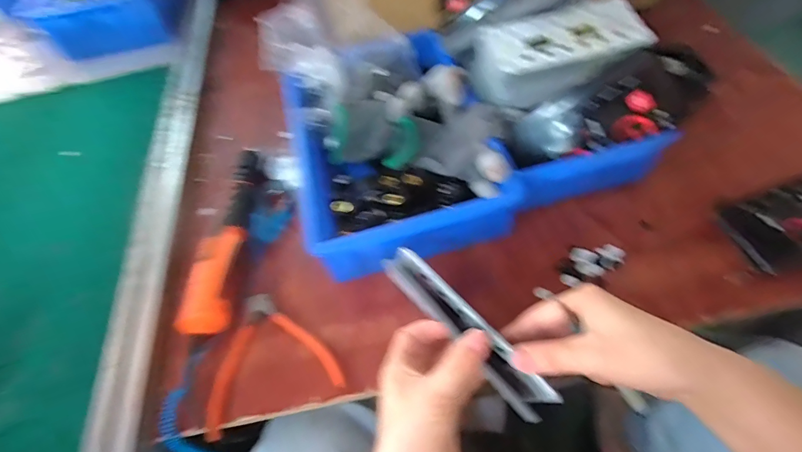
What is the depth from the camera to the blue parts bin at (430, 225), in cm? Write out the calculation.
Edges: (304, 246), (522, 183)
Physical span across the view ≈ 25.9 cm
Apparent span = √((522 − 304)² + (246 − 183)²) = 227 px
Focal length ≈ 400 px
Depth = focal length × physical span / apparent span = 400 × 25.9 / 227 = 45.6 cm
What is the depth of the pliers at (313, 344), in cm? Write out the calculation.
Edges: (204, 434), (345, 376)
Physical span across the view ≈ 14.9 cm
Apparent span = √((345 − 204)² + (434 − 376)²) = 152 px
Depth = focal length × physical span / apparent span = 400 × 14.9 / 152 = 39.2 cm
